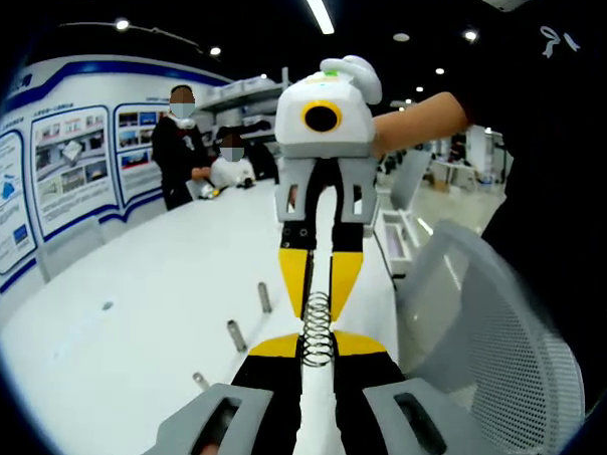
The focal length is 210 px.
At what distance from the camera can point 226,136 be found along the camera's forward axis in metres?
2.35

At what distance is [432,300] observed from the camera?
10.47 inches

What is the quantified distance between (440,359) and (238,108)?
3811mm

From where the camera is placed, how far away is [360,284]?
394mm

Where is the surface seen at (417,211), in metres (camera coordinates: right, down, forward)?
(1.734, -0.256, 2.916)

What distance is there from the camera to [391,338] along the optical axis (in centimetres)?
26.1

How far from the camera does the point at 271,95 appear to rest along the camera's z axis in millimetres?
2330

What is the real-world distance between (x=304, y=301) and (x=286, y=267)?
0.084 ft

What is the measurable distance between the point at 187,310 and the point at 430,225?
2.79m

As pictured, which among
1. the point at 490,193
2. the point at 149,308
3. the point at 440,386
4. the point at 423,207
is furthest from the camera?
the point at 490,193

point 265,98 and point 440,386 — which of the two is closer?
point 440,386

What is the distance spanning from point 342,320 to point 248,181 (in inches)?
54.54

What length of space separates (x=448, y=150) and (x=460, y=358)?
19.263 feet

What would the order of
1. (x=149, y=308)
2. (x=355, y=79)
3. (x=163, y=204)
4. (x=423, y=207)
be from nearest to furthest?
(x=355, y=79) → (x=149, y=308) → (x=163, y=204) → (x=423, y=207)

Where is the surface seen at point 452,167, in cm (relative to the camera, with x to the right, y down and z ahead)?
(342.5, -142.8, 390.3)

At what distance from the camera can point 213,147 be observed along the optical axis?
2542 mm

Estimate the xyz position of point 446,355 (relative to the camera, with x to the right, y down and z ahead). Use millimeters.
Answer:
(185, 165, 193)

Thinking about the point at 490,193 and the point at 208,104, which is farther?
the point at 490,193

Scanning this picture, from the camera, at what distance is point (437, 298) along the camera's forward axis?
0.26 metres

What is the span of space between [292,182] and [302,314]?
0.10 metres

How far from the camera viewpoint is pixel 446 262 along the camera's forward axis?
0.26m

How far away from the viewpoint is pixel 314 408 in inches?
6.93

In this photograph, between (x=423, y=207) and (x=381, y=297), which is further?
(x=423, y=207)
